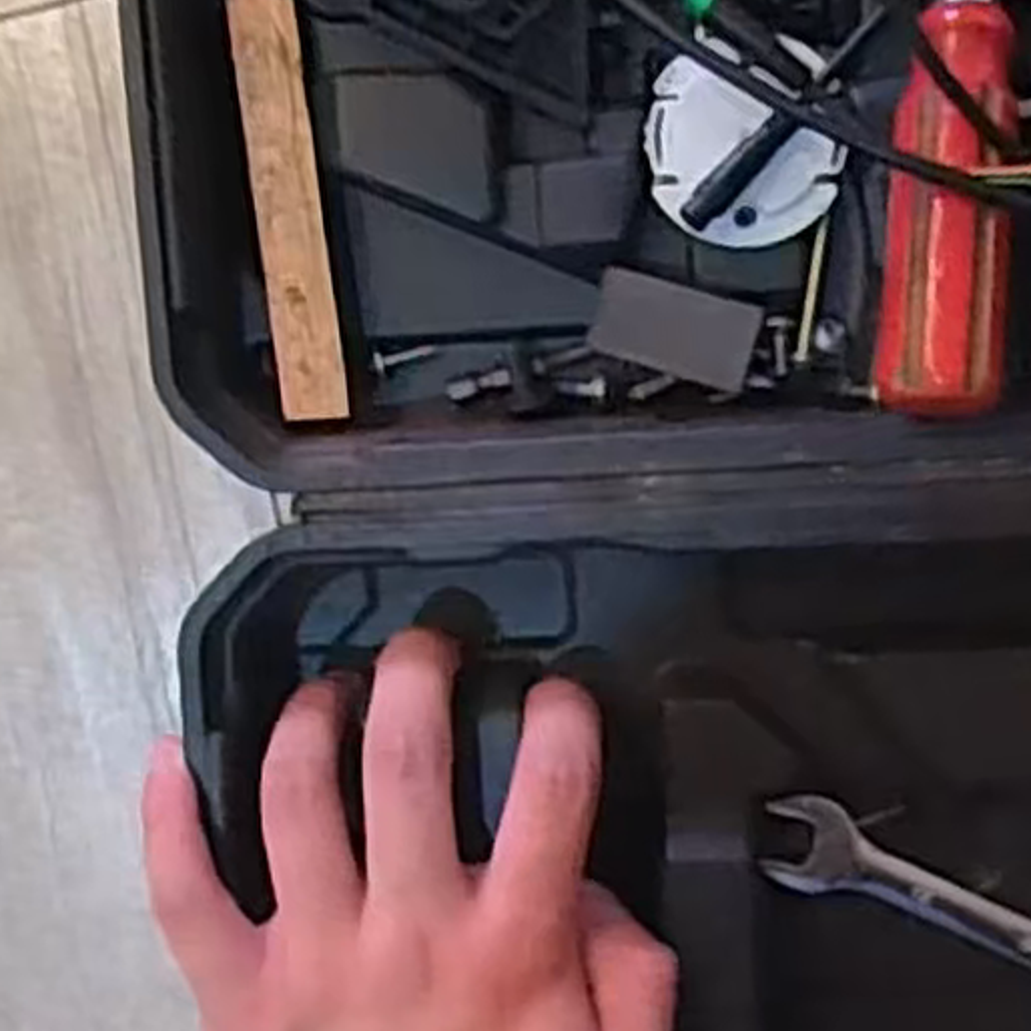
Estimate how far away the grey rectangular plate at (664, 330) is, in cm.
35.4
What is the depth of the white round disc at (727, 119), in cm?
34.4
